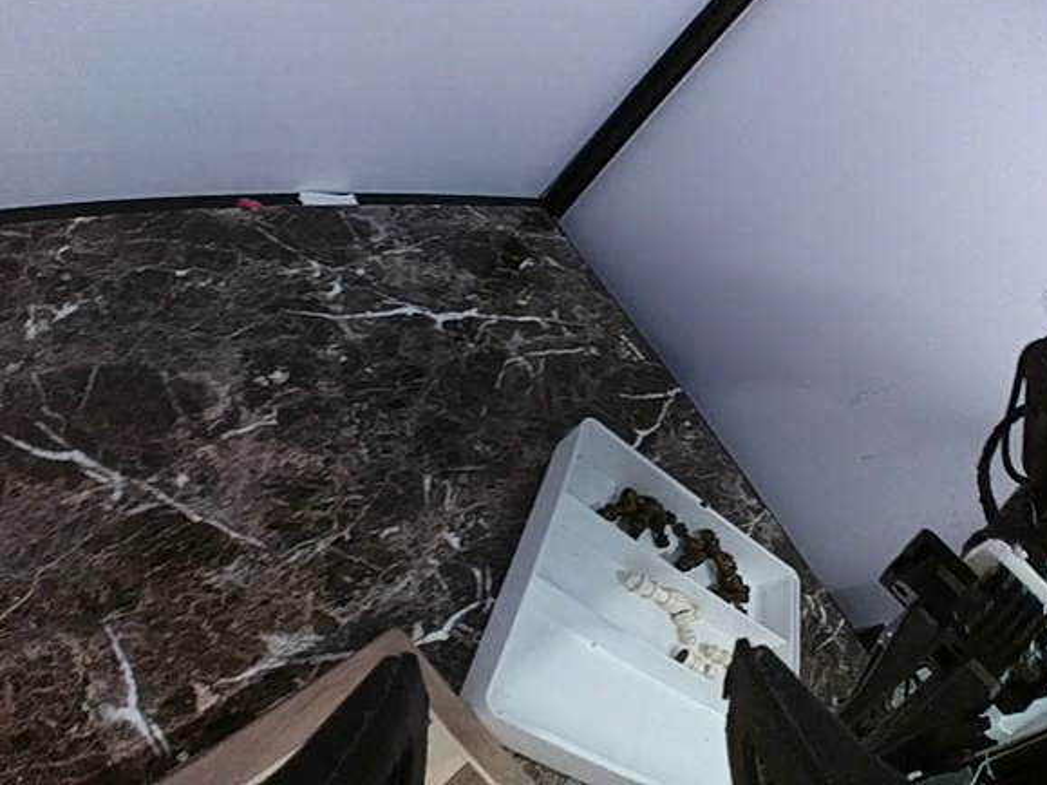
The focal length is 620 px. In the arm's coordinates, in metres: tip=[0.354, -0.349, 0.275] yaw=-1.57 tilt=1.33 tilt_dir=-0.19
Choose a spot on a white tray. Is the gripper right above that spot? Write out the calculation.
White tray: at (575, 680)
Going straight down, the gripper lands at: (263, 784)
Error right in the picture ≈ 0.192 m
Error up in the picture ≈ 0.109 m
Picture right, in the arm's axes = (cos(yaw), sin(yaw)) = (cos(-1.57), sin(-1.57)) = (0.001, -1.000)
Picture up, in the arm's axes = (-sin(yaw), cos(yaw)) = (1.000, 0.001)
Move = error right · picture right + error up · picture up = 0.192 · (0.001, -1.000) + 0.109 · (1.000, 0.001) = (0.109, -0.192) m
Target = tip + move = (0.354, -0.349) + (0.109, -0.192) = (0.463, -0.541) m
Length of the move = √(0.109² + (-0.192)²) = 0.221 m
Lined up (within 0.02 m)? 0.221 ≥ 0.02, so no
